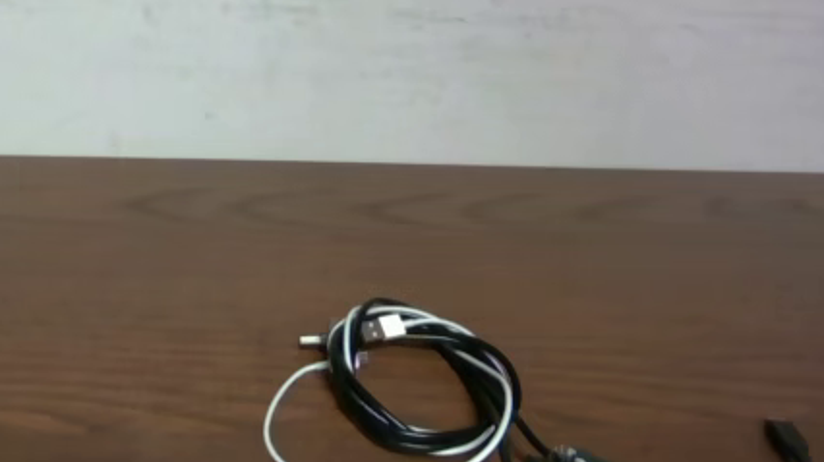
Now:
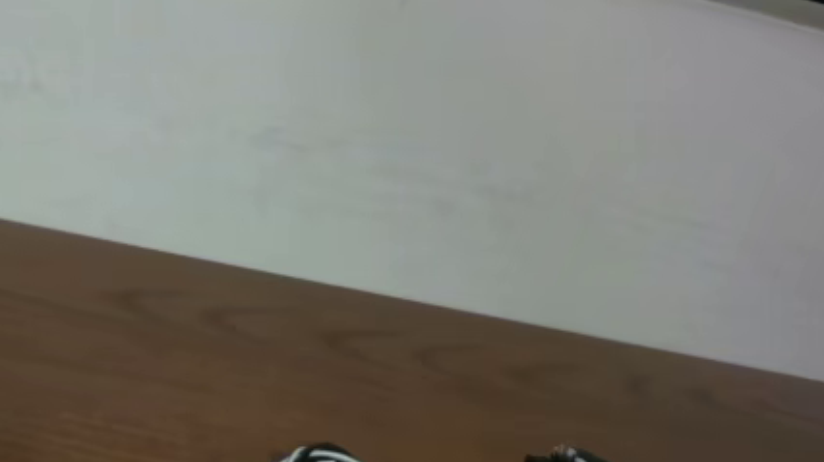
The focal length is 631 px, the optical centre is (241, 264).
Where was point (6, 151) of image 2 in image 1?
out of view
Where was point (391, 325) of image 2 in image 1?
[432, 190]
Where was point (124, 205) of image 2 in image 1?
[122, 115]
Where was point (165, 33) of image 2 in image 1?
out of view
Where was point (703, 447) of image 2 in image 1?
[807, 254]
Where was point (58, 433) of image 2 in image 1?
[87, 336]
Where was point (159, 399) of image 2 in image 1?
[192, 289]
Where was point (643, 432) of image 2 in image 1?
[734, 248]
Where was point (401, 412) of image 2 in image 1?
[460, 266]
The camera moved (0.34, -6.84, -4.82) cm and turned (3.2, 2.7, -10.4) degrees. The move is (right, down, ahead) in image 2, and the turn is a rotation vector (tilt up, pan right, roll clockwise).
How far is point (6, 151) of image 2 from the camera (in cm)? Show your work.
Match in image 1: out of view, so can't triangulate
Depth ≈ 61.9 cm
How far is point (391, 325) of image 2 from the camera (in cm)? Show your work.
Match in image 1: (432, 190)
Lens distortion: small
Without the rotation = (432, 190) rotated by (-3.2, -2.7, 10.4) degrees = (406, 258)
Shift in y = 258 - 325 = -67 px
Pixels from centre = 258 - 264 = -6 px
Depth = (focal length × move down - pixels from centre × move ahead) / shift = (631 × (-6.84) - (-6) × (-4.82)) / (-67) = (-4316.04 - 28.92) / (-67) = -4344.96 / (-67) = 64.9 cm
